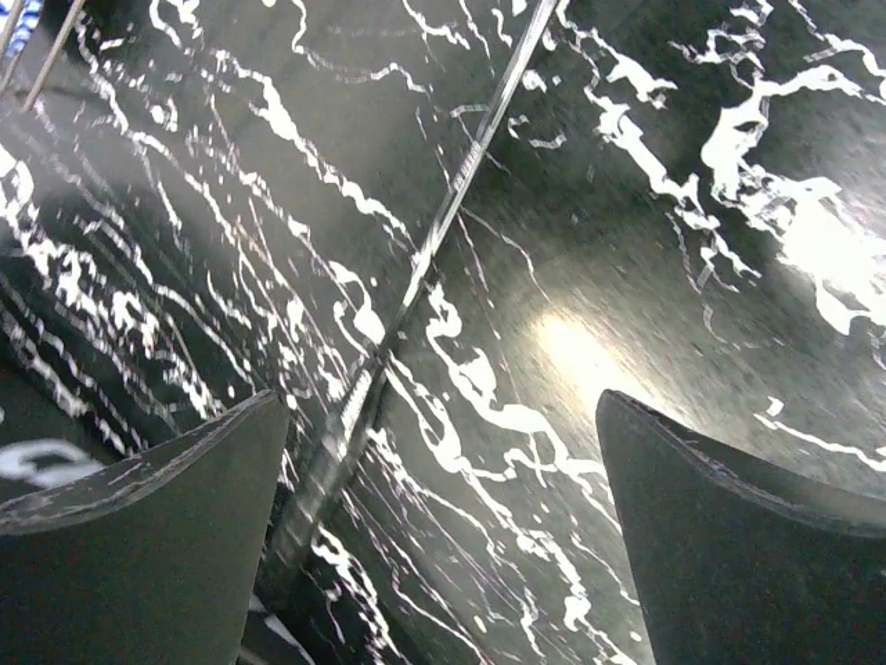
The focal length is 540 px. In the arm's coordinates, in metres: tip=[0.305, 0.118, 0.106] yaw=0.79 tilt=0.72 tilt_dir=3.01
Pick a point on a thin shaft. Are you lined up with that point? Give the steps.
Thin shaft: at (38, 89)
Spot straight below the gripper: (550, 319)
Offset right in the image ≈ -0.280 m
Offset up in the image ≈ 0.105 m
Image right, in the arm's axes = (cos(yaw), sin(yaw)) = (cos(0.79), sin(0.79)) = (0.704, 0.710)
Image up, in the arm's axes = (-sin(yaw), cos(yaw)) = (-0.710, 0.704)
Move = offset right × image right + offset up × image up = -0.280 × (0.704, 0.710) + 0.105 × (-0.710, 0.704) = (-0.272, -0.125) m
Target = tip + move = (0.305, 0.118) + (-0.272, -0.125) = (0.033, -0.007) m
Length of the move = √((-0.272)² + (-0.125)²) = 0.299 m
Lined up (within 0.02 m)? 0.299 ≥ 0.02, so no
